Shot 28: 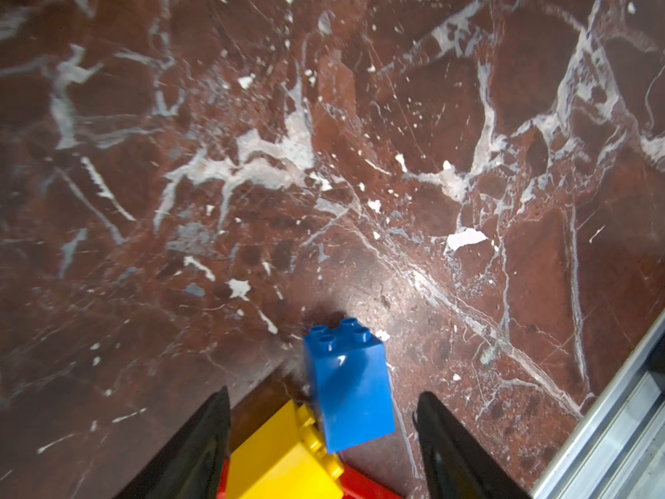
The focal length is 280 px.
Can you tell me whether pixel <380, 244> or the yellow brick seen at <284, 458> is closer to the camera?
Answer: The yellow brick seen at <284, 458>.
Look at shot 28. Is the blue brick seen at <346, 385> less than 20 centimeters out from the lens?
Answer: Yes.
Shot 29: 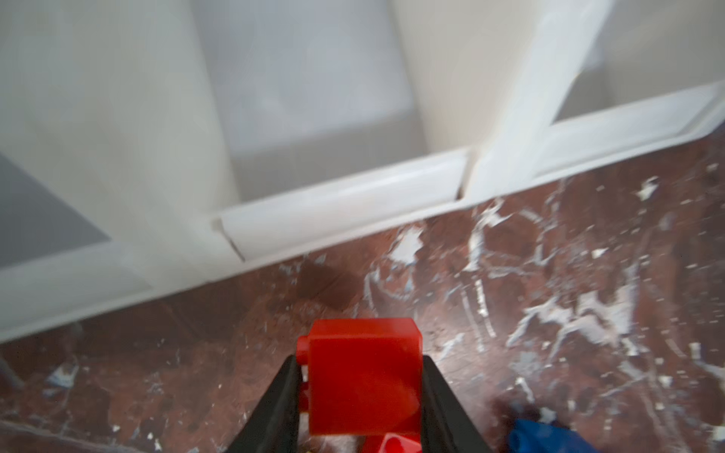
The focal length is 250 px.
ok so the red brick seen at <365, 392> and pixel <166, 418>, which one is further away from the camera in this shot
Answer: Pixel <166, 418>.
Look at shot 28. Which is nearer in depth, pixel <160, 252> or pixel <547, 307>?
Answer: Pixel <160, 252>.
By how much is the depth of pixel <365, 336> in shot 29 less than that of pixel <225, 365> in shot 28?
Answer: 5.1 centimeters.
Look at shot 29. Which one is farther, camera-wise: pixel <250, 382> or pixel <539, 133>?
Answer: Pixel <250, 382>.
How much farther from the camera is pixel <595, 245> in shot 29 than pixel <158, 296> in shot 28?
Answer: 2.5 centimeters.
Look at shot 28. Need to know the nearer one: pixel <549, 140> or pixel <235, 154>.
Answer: Pixel <235, 154>.
